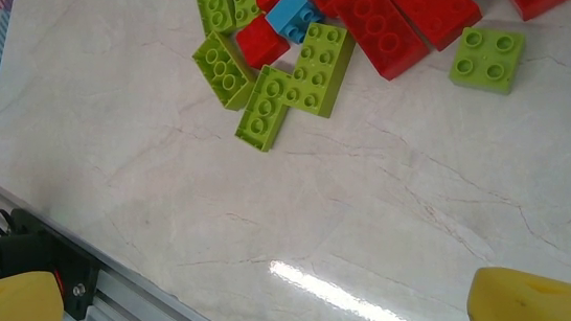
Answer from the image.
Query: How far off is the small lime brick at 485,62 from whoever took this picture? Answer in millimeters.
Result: About 232 millimeters.
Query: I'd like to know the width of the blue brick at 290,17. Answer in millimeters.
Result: About 32 millimeters.
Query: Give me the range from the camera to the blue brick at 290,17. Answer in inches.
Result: About 11.7 inches.
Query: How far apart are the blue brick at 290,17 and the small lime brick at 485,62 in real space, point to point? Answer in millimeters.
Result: About 132 millimeters.
